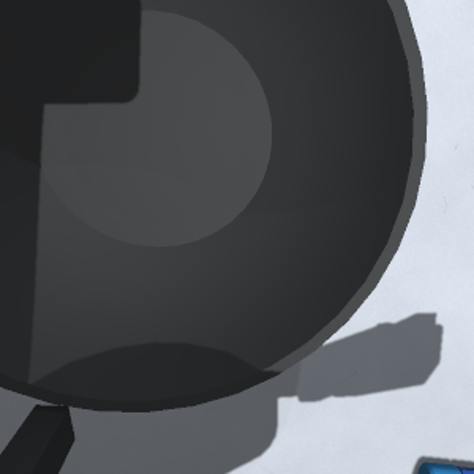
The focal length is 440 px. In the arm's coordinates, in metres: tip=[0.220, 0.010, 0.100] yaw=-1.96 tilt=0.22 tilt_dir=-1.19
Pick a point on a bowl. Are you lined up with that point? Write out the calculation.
Bowl: pixel (131, 141)
Where the gripper would land: (279, 334)
Gap right in the picture ≈ -0.041 m
Gap up in the picture ≈ 0.061 m
Picture right, in the arm's axes = (cos(yaw), sin(yaw)) = (cos(-1.96), sin(-1.96)) = (-0.379, -0.925)
Picture up, in the arm's axes = (-sin(yaw), cos(yaw)) = (0.925, -0.379)
Move = gap right * picture right + gap up * picture up = -0.041 * (-0.379, -0.925) + 0.061 * (0.925, -0.379) = (0.072, 0.015) m
Target = tip + move = (0.220, 0.010) + (0.072, 0.015) = (0.292, 0.025) m
Distance to move = sqrt(0.072^2 + 0.015^2) = 0.074 m
Lined up (within 0.02 m)? 0.074 >= 0.02, so no
